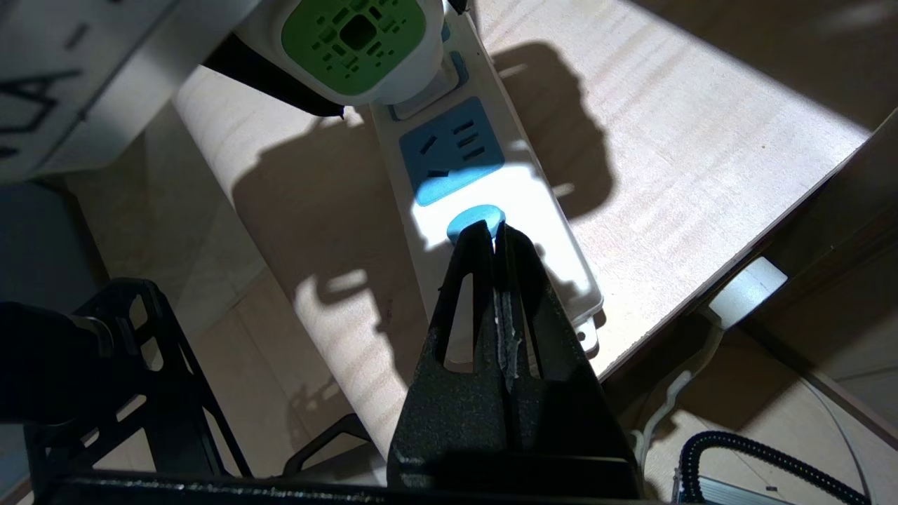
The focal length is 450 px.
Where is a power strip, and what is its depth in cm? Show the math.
Position in the image: (463, 165)
Endpoints: (406, 233), (540, 169)
Apparent size = sqrt((540 - 406)**2 + (233 - 169)**2) = 148 px
Physical size ~ 5.1 cm
Depth = focal length * physical size / apparent size = 450 * 5.1 / 148 = 15.5 cm
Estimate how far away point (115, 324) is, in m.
0.39
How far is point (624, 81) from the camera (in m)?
0.18
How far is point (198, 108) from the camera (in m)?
0.27
